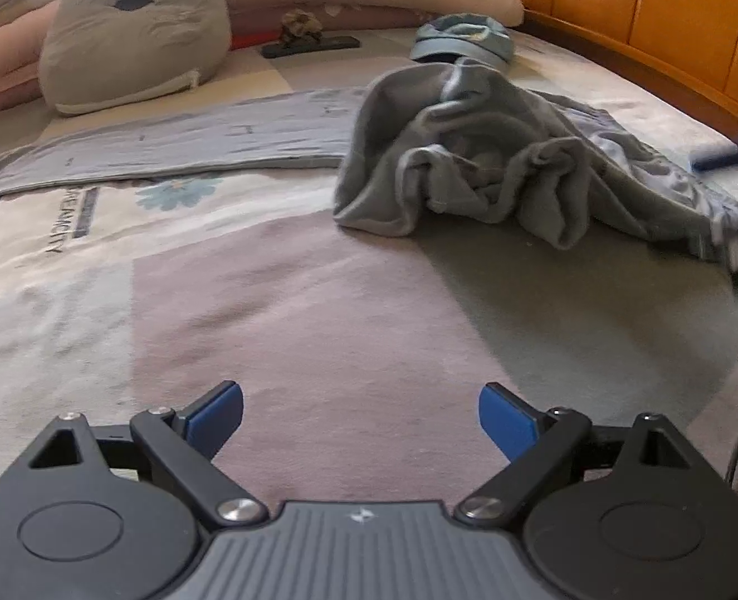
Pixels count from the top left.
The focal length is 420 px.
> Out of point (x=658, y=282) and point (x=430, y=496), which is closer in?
point (x=430, y=496)
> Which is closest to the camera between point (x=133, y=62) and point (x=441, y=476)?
point (x=441, y=476)
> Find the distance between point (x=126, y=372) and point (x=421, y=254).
176 millimeters
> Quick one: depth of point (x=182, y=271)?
230 millimeters
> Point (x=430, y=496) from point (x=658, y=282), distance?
216 millimeters
